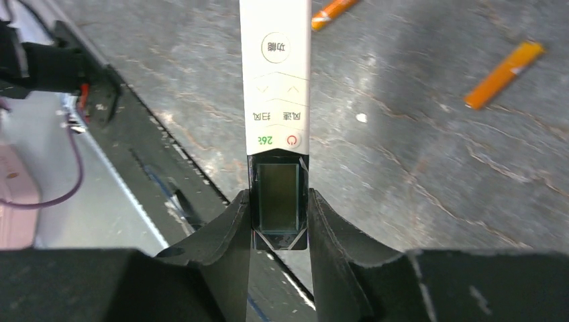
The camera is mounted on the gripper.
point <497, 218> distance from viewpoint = 18 cm
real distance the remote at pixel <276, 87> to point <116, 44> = 36 cm
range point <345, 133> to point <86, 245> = 51 cm
